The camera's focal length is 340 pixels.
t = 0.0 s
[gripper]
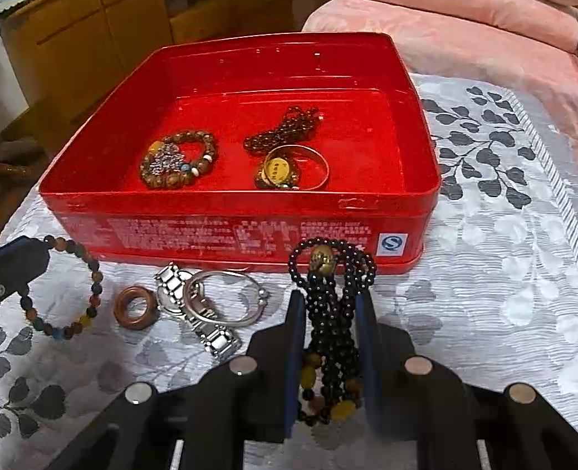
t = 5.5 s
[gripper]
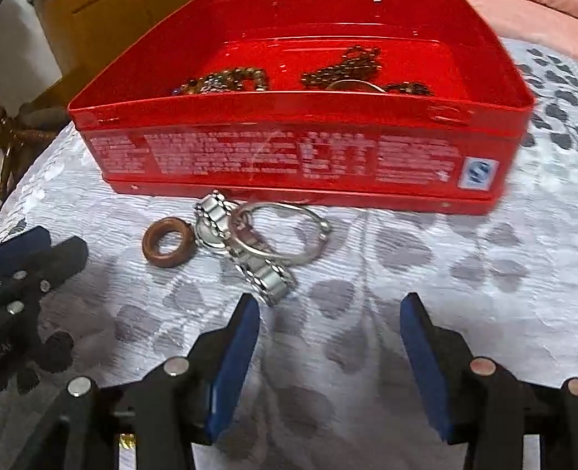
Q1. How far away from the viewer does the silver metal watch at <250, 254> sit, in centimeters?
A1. It's about 15.9 centimeters away.

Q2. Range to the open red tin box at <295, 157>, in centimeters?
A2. It's about 15.6 centimeters away.

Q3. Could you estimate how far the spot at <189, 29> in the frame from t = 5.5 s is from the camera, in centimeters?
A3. I'd say 27.1 centimeters.

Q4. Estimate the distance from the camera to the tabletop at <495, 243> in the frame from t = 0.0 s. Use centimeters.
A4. Around 20.3 centimeters.

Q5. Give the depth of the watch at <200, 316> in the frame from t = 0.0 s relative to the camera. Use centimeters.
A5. Roughly 18.1 centimeters.

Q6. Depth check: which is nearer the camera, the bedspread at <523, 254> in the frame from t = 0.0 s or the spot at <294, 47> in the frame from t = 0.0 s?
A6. Should be the bedspread at <523, 254> in the frame from t = 0.0 s.

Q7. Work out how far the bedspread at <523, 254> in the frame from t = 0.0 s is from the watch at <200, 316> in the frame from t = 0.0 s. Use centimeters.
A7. Roughly 21.1 centimeters.

